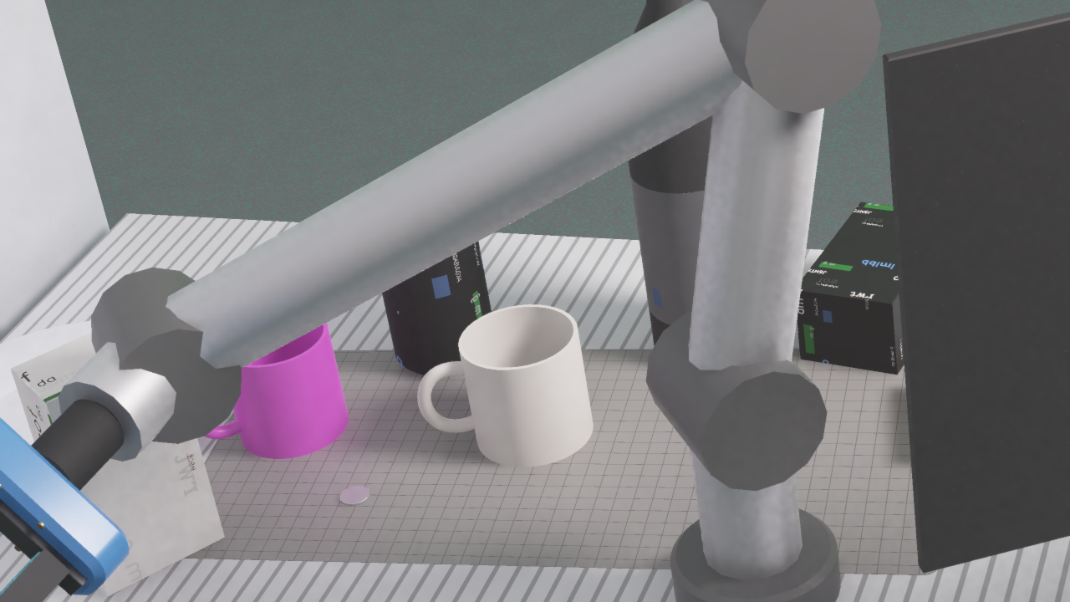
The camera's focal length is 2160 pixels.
What's the camera's distance to the box at pixel x=854, y=297? Round it.
Maybe 1.6 m.

What's the z-distance of the surface at x=644, y=273 from the camera? Round it.
Its depth is about 1.6 m.

Range to the mug at pixel x=520, y=398? Round it.
Maybe 1.5 m.

How far does the camera sit from the surface at x=485, y=346? Round it.
The camera is 1.6 m from the surface at x=485, y=346.

If you stretched a string from the coin at pixel x=354, y=496 straight to the surface at x=644, y=273, how long would it be? Round it.
About 0.3 m, straight-line.

How far away does the coin at pixel x=354, y=496 sit from the point where this was shot? Round it.
Maybe 1.6 m.

Is the surface at x=333, y=317 further back in the scene than the surface at x=119, y=185?
nope

